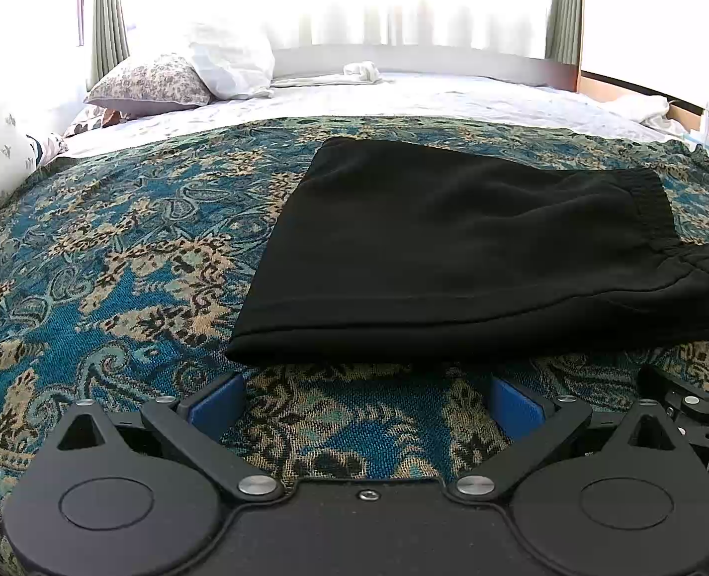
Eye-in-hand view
Give me the range from the camera to the patterned bedspread at pixel column 122, row 283. Tell me briefly.
It's about 0.217 m away.
how far past the point at column 582, row 461 is the point at column 394, row 346, depth-wise
Tell me briefly.
By about 0.089 m.
Which of the point at column 557, row 331 and the point at column 545, row 220 is the camera farther from? Tell me briefly.
The point at column 545, row 220.
Determine whether the point at column 495, row 217 is positioned at a distance of less than 0.4 m from the camera. True or false?
true
Looking at this photo, what's the depth of the point at column 355, row 161? Tell me briefly.
Somewhere near 0.292 m.
Depth estimate for the point at column 455, row 388, please. Tell me briefly.
It's 0.147 m away.
If I drew a straight line from the patterned bedspread at pixel column 122, row 283 to the point at column 355, row 161, how long would it be? Tell me briefly.
Straight line: 0.200 m.
Distance, the point at column 394, row 346 to the point at column 545, row 220? Tell me briefly.
About 0.145 m apart.
